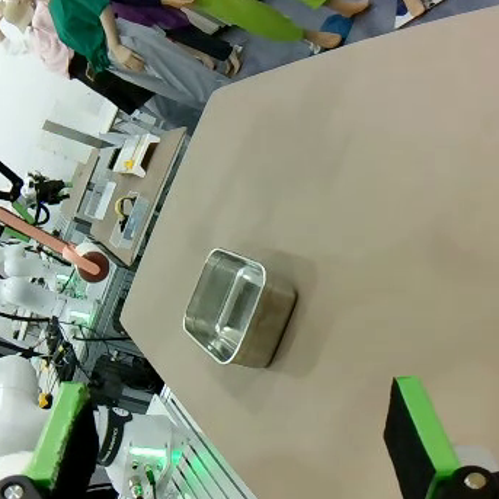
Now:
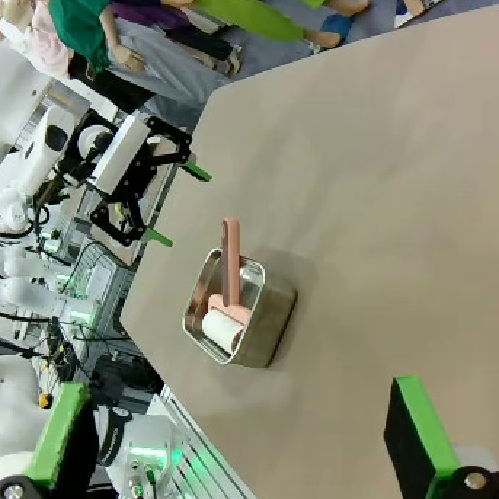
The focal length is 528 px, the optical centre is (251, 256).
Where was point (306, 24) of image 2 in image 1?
[306, 24]
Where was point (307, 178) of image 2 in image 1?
[307, 178]
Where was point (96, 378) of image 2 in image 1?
[96, 379]
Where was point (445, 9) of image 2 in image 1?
[445, 10]
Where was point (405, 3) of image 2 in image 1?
[405, 4]
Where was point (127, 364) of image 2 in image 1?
[126, 364]
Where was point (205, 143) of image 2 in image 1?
[205, 143]
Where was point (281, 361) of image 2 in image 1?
[281, 361]
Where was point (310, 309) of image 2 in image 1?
[310, 309]
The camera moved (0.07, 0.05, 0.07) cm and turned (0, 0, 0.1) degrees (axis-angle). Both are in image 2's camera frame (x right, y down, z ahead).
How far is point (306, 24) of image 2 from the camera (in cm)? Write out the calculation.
Match in image 1: (306, 24)
Lens distortion: too large to triangulate
Estimated depth: about 307.2 cm
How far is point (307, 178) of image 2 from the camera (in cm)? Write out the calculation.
Match in image 1: (307, 178)
Lens distortion: small
Without the rotation = (307, 178) rotated by (0, 0, -0.1) degrees = (307, 178)
Shift in x = 307 - 307 = 0 px, too small to triangulate
Estimated depth: about 70.1 cm
